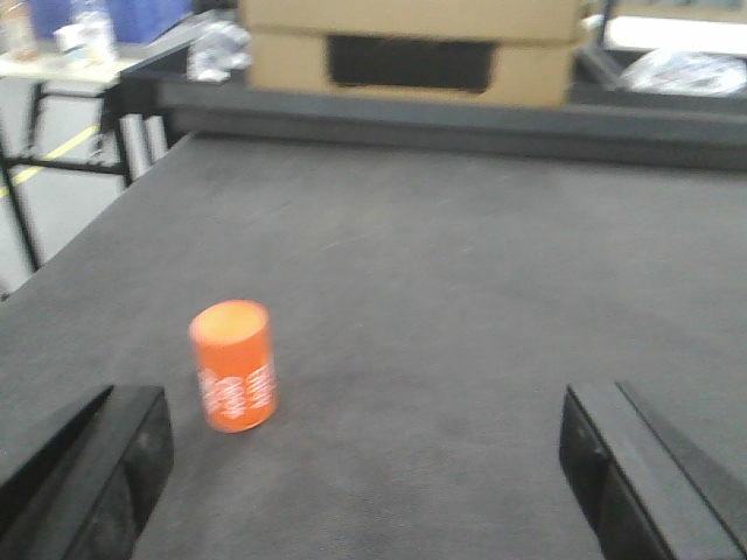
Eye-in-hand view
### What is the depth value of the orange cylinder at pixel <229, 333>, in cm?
Its depth is about 37 cm.

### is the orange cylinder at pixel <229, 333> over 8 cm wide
No.

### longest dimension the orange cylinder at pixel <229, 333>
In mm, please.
89 mm or so.

